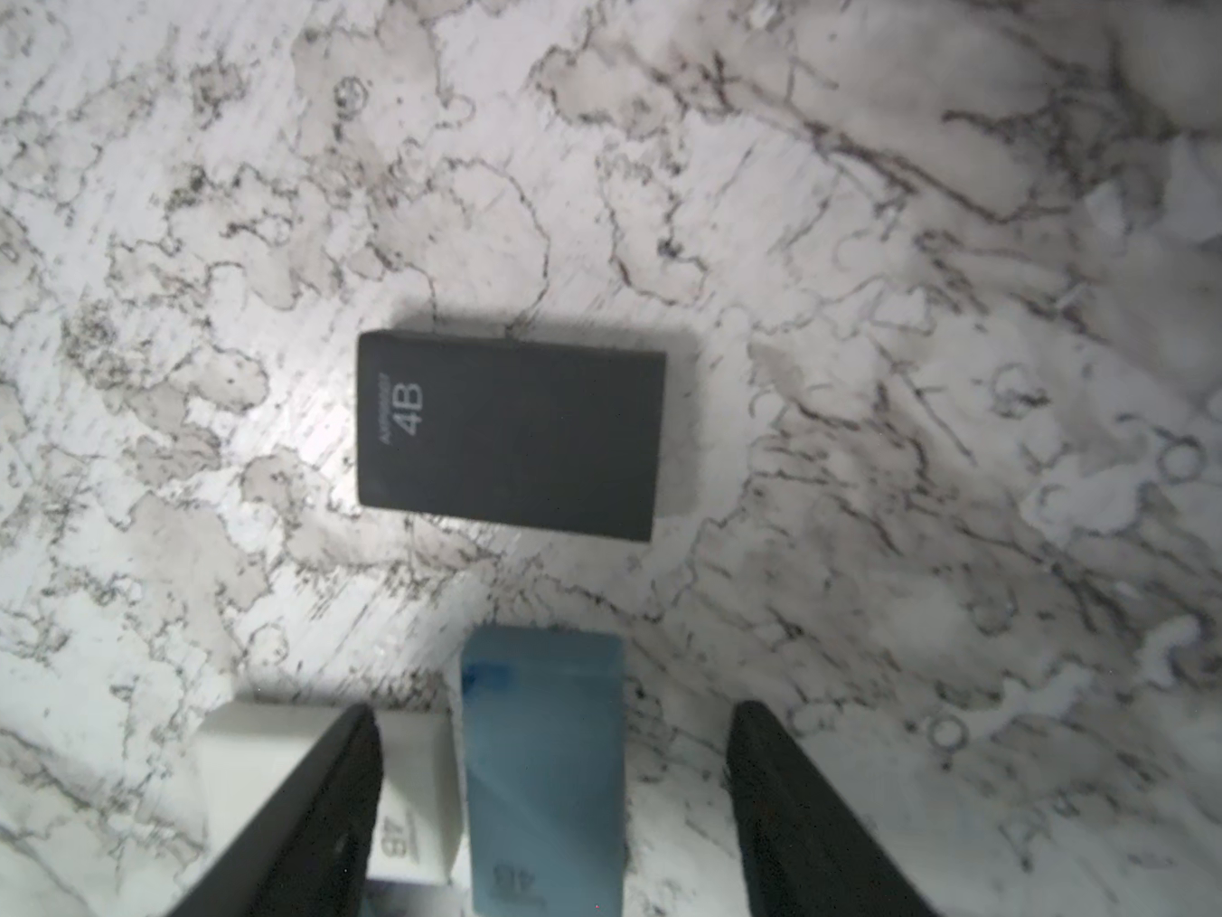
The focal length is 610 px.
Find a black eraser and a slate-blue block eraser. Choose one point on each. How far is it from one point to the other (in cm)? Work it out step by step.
Black eraser: at (503, 430), depth ≈ 8.8 cm
Slate-blue block eraser: at (540, 679), depth ≈ 9.3 cm
Offset across the image ≈ 3.6 cm
Depth offset = 9.3 - 8.8 = 0.5 cm
Straight-line distance = √(offset across the image² + depth offset²) = √(3.6² + 0.5²) = 3.6 cm
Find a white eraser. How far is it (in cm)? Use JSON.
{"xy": [257, 740], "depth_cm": 10.5}
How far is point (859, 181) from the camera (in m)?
0.083
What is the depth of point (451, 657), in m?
0.107
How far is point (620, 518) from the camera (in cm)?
8.8
